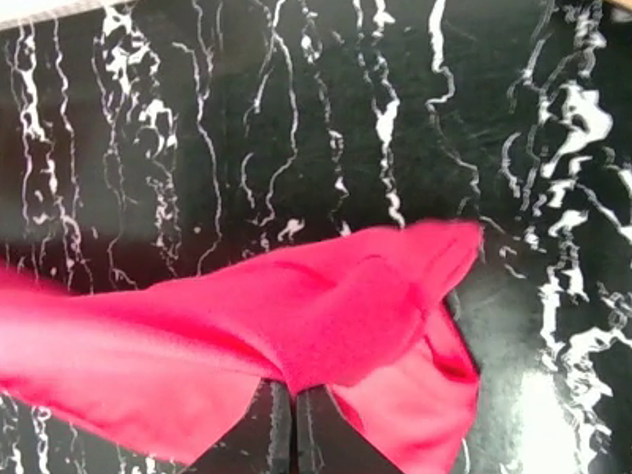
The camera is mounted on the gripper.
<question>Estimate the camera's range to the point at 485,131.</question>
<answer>I'd estimate 412 mm.</answer>
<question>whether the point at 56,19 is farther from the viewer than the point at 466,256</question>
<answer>Yes.</answer>
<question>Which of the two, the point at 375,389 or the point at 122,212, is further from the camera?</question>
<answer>That would be the point at 122,212.</answer>
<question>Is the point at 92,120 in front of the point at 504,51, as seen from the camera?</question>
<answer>No.</answer>
